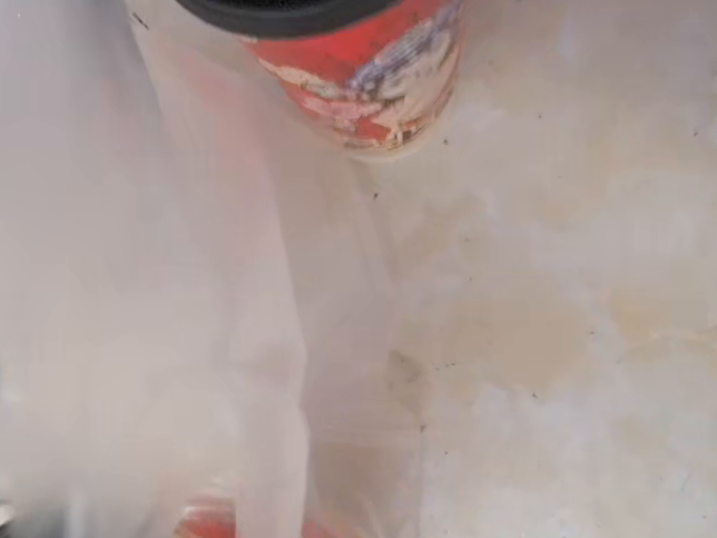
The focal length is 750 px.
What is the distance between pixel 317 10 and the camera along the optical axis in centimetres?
16.7

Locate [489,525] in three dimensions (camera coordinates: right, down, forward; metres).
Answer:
(0.050, 0.097, 0.310)

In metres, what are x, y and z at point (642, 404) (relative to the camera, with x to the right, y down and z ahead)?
(0.105, 0.050, 0.309)

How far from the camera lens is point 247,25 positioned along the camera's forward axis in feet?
0.558

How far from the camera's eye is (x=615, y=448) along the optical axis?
30.8cm

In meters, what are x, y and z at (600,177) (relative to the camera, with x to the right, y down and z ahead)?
(0.091, -0.032, 0.323)

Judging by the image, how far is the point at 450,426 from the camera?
1.039 feet

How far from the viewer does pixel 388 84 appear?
0.233 m

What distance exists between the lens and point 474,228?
0.326 m

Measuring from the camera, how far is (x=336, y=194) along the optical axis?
332 millimetres

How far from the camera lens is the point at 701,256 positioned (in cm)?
31.5

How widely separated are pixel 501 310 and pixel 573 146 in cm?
6.6

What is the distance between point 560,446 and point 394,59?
0.168 metres

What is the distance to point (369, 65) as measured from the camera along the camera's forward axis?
0.210m
